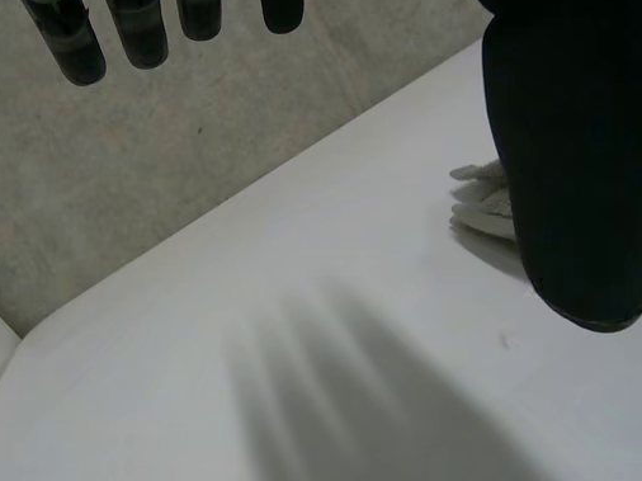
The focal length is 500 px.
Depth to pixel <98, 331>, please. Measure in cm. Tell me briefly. About 52.1 centimeters.
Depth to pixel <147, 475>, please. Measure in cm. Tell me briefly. About 28.5 centimeters.
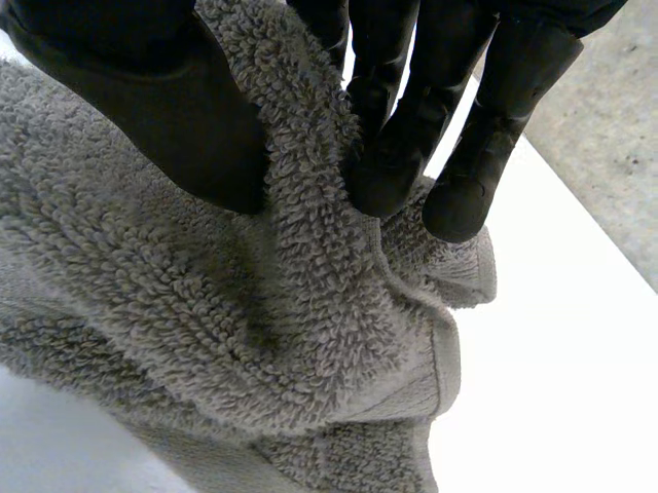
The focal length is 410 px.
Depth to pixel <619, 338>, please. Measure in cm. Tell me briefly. About 41.0 centimeters.
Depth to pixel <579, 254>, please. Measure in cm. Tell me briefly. About 46.3 centimeters.
